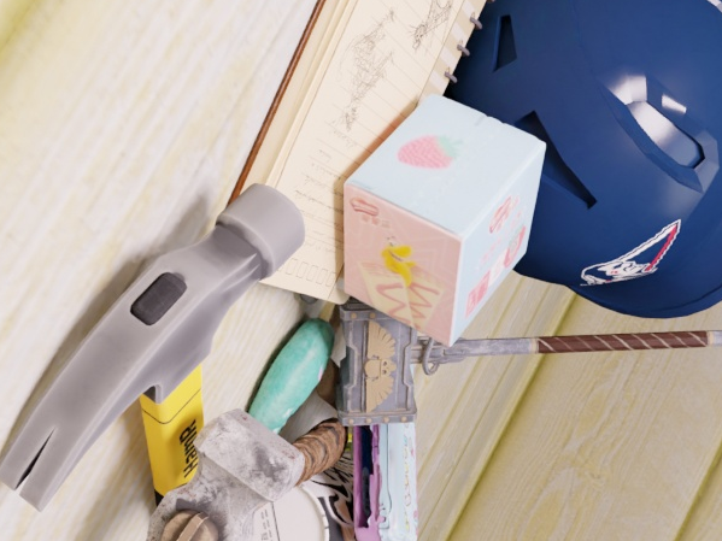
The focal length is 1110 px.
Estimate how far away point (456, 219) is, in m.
0.602
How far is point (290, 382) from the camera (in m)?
0.746
